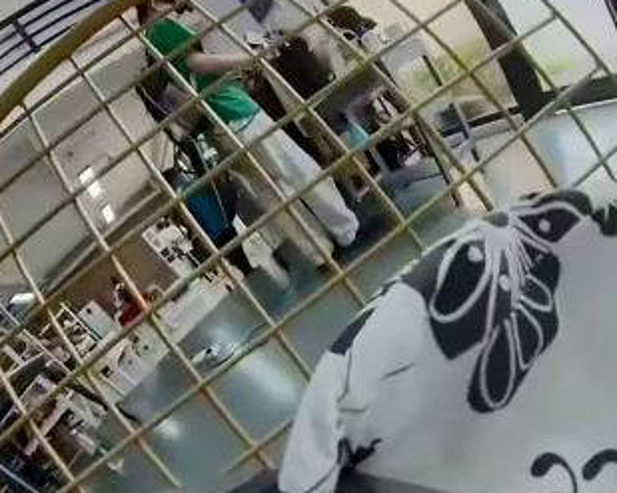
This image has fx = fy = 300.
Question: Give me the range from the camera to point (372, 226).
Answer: 1.74 m.

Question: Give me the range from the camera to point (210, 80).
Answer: 1.33 m.

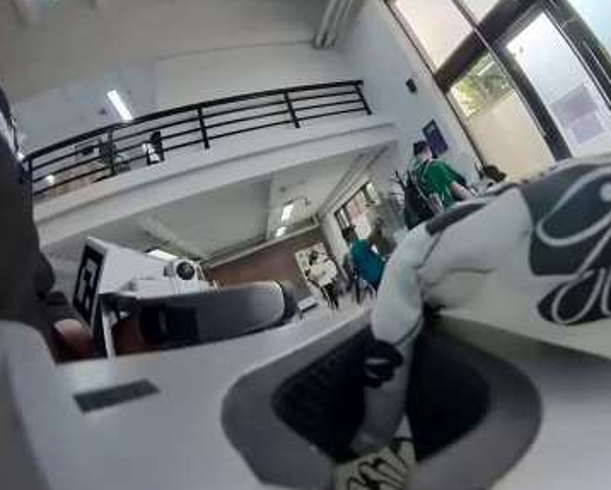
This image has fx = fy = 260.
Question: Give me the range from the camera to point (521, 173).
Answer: 2.06 m.

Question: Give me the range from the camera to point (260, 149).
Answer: 3.10 m.

